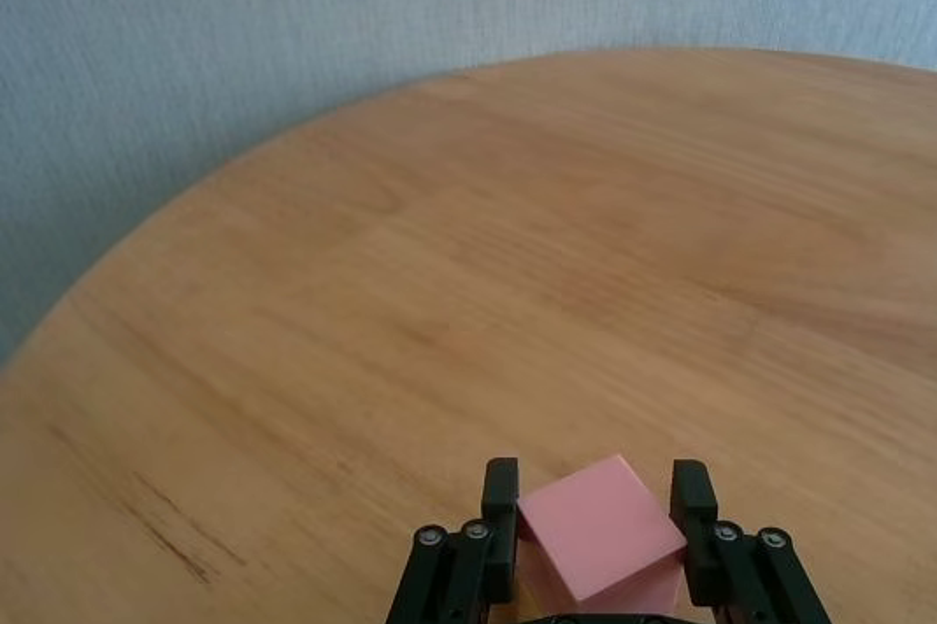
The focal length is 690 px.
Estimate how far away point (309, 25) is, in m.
0.402
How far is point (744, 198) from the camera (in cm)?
33.2
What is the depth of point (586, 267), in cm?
28.8
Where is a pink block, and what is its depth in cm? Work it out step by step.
Position in the image: (602, 549)
Edges: (525, 533), (681, 536)
Apparent size = √((681 - 525)² + (536 - 533)²) = 156 px
Actual size ≈ 3.6 cm
Depth = focal length · actual size / apparent size = 690 · 3.6 / 156 = 15.9 cm
